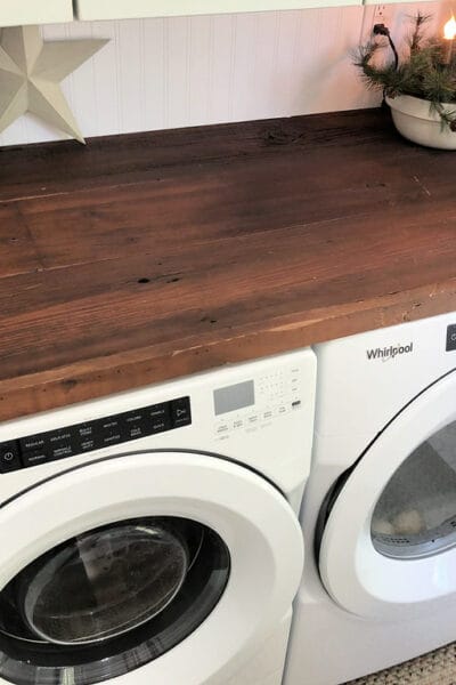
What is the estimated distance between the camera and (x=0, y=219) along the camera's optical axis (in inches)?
43.4

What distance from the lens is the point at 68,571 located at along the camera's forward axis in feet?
3.54

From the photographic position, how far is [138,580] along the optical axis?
3.79 feet

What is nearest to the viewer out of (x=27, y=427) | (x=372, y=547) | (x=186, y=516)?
(x=27, y=427)

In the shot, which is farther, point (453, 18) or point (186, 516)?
point (453, 18)

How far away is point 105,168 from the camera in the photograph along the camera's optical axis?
1.25 meters

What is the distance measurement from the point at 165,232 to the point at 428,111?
1.75ft

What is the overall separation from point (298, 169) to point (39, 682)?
0.89 metres

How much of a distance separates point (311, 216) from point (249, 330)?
0.32 meters

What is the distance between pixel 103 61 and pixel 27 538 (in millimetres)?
785

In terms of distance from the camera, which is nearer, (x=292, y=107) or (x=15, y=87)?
(x=15, y=87)

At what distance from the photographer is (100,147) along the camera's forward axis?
130 cm

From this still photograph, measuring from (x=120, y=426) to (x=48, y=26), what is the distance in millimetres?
694

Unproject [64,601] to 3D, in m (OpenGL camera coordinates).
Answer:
(-0.24, -0.38, -1.12)

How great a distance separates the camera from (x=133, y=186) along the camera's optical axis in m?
1.20

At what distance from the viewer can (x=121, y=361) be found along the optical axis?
0.84 metres

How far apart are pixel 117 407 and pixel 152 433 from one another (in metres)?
0.06

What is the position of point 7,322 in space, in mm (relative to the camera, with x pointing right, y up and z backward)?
(-262, 24, -906)

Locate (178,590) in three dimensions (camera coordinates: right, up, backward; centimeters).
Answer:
(-8, -38, -117)

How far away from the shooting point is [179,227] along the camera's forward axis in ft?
3.62

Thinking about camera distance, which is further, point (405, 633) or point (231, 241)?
point (405, 633)

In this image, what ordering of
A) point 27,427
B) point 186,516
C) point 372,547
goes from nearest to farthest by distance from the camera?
point 27,427 → point 186,516 → point 372,547

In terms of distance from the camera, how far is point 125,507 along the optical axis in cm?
94
